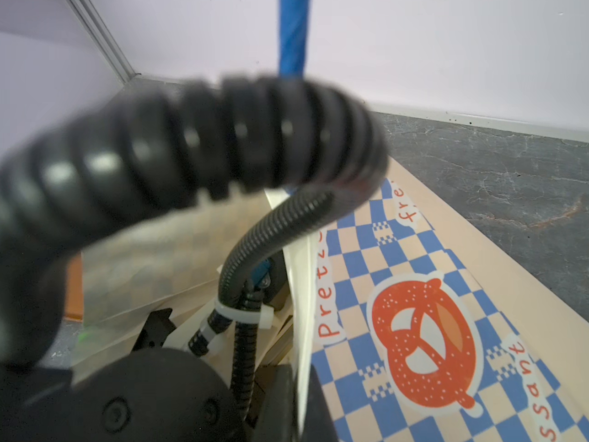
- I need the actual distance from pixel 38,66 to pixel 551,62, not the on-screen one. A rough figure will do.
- about 91 centimetres
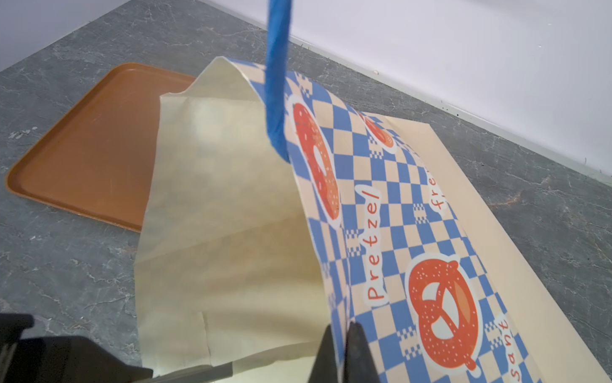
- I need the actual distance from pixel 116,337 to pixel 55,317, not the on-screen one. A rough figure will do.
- about 8 centimetres
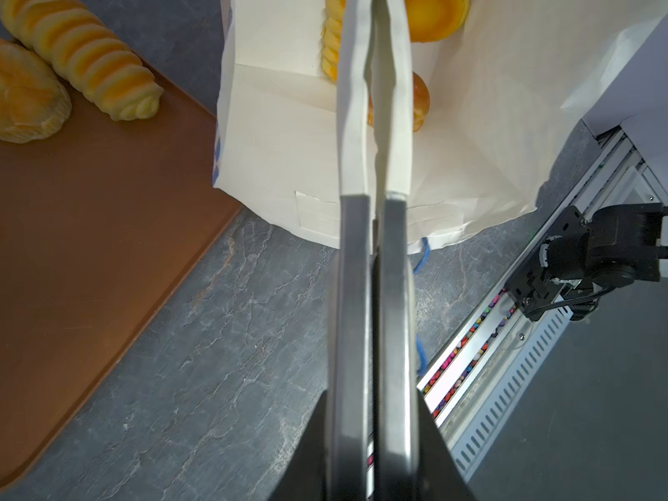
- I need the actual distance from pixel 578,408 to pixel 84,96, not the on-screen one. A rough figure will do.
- about 74 centimetres
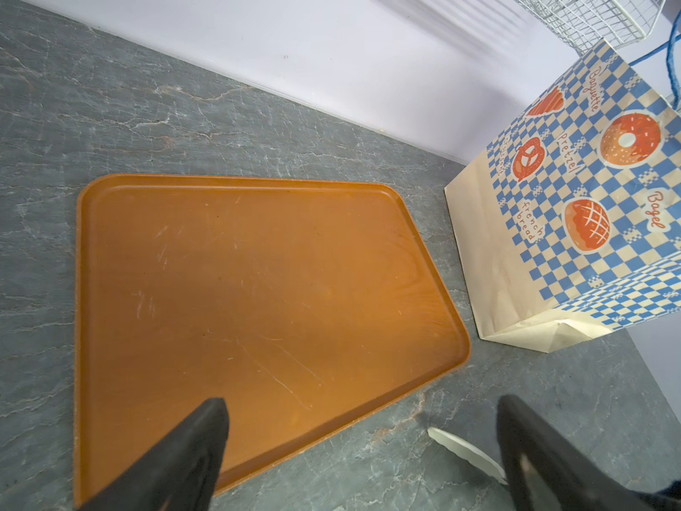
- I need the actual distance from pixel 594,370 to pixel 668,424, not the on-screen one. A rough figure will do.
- about 19 centimetres
